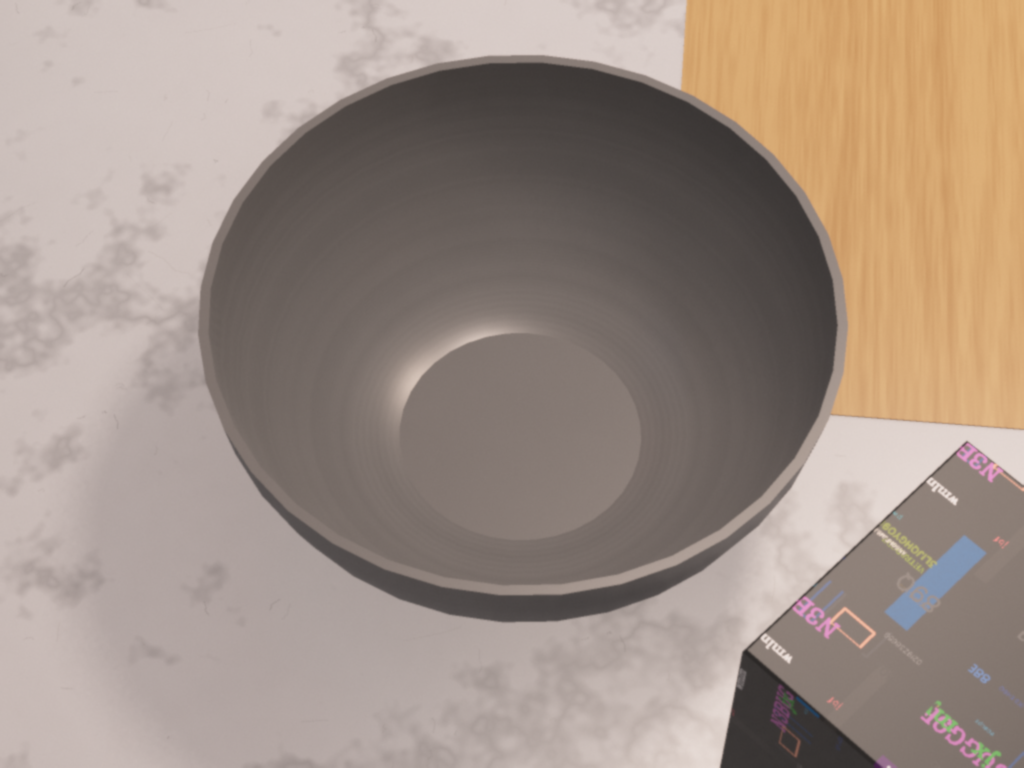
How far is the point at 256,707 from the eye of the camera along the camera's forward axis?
749 millimetres

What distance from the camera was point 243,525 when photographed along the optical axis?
0.782 meters

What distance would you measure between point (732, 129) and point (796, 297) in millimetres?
54

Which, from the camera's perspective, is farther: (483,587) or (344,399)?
(344,399)

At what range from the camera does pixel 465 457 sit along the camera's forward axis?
79.0 centimetres

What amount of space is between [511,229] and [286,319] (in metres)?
0.082

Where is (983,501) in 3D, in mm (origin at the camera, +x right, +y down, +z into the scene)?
(103, 26, 555)

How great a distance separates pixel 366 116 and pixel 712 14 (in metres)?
0.166

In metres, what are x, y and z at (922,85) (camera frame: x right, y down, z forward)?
(0.141, -0.103, 0.876)

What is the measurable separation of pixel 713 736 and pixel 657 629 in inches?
1.50

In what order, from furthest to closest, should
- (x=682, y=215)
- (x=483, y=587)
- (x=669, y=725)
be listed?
1. (x=682, y=215)
2. (x=669, y=725)
3. (x=483, y=587)

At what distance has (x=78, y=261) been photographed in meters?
0.834

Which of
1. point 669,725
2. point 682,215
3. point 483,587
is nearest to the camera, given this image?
point 483,587

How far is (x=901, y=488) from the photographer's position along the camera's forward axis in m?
0.791

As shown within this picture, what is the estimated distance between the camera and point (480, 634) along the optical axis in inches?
30.04

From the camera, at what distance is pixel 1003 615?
21.26 inches

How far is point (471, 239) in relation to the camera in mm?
816

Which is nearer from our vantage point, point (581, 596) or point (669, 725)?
point (581, 596)

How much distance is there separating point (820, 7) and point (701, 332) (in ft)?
0.516

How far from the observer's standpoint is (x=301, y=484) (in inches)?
29.81

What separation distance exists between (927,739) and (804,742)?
0.029m

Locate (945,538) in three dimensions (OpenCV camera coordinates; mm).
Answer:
(94, 33, 550)
